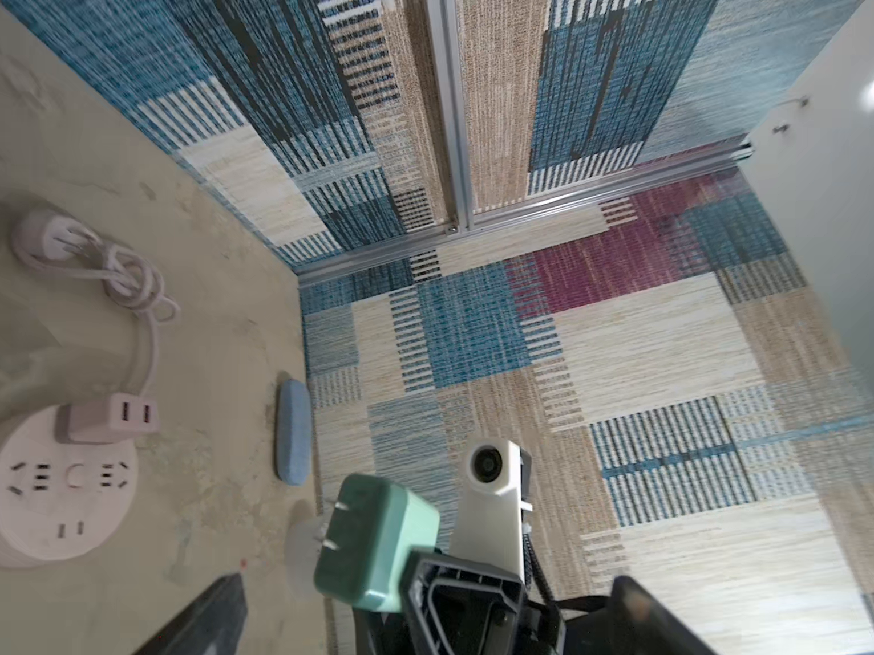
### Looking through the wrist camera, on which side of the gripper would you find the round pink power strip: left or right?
left

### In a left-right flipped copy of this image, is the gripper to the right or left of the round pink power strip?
left

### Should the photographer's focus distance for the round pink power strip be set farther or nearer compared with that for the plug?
farther

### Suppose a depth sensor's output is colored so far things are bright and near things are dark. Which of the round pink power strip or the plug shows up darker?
the plug

